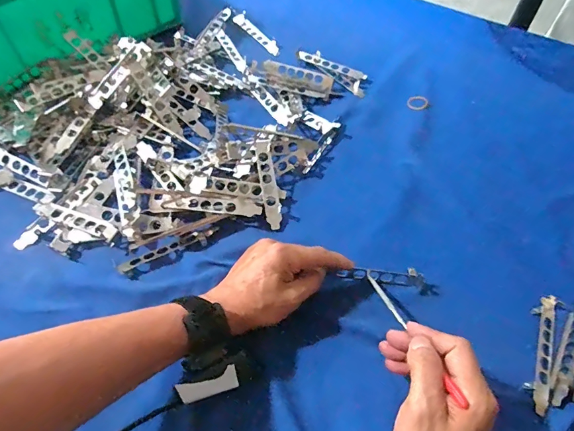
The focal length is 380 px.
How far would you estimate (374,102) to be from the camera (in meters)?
0.619

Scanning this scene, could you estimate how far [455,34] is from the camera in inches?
28.61

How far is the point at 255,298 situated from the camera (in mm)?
348

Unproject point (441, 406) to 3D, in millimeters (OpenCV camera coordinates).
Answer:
(109, 136, 263)

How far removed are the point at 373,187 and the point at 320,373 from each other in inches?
10.19

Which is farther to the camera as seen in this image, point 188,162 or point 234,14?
point 234,14

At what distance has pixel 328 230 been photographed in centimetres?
47.6

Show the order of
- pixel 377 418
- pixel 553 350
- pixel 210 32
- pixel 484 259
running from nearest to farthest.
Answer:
pixel 377 418, pixel 553 350, pixel 484 259, pixel 210 32

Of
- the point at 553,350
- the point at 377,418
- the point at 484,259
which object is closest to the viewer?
the point at 377,418

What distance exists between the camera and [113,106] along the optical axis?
0.563 m

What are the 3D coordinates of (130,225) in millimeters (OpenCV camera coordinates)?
(-181, 13, 444)

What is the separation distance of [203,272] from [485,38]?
2.187 feet

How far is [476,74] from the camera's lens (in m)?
0.679

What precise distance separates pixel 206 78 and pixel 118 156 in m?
0.197

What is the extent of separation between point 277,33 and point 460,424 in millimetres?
678

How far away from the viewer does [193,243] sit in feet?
1.484

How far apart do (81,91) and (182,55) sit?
15.9 cm

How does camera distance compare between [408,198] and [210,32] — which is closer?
[408,198]

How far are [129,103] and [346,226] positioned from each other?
362 mm

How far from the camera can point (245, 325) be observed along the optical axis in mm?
348

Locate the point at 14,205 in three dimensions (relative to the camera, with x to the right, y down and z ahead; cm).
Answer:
(-34.0, -1.1, 48.1)

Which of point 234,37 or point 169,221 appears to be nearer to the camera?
point 169,221

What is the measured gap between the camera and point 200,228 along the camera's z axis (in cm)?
46.0
